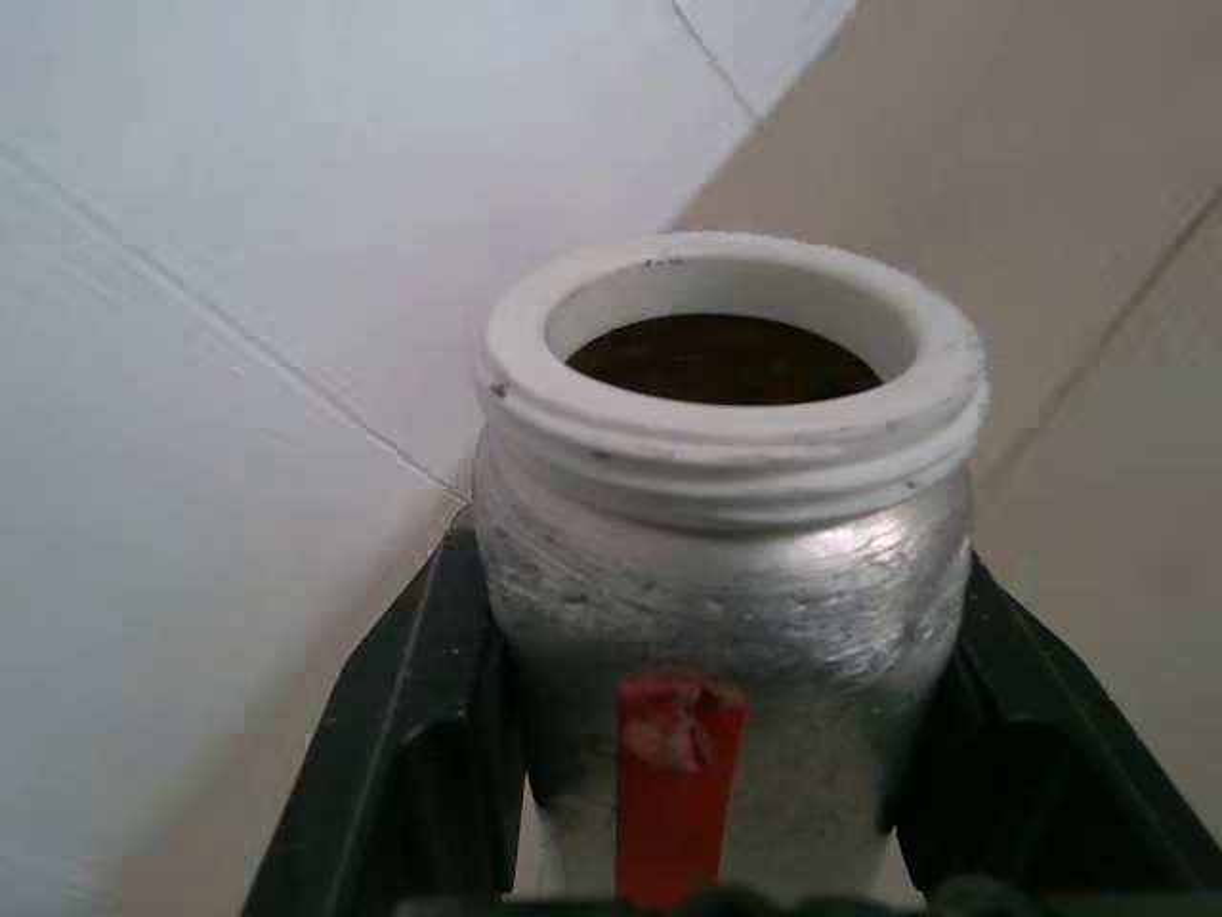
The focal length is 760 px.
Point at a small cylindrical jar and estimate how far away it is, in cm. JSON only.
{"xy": [770, 549], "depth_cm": 5.4}
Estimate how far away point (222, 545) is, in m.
0.570
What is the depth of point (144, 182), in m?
0.488
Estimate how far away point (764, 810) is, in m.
0.064
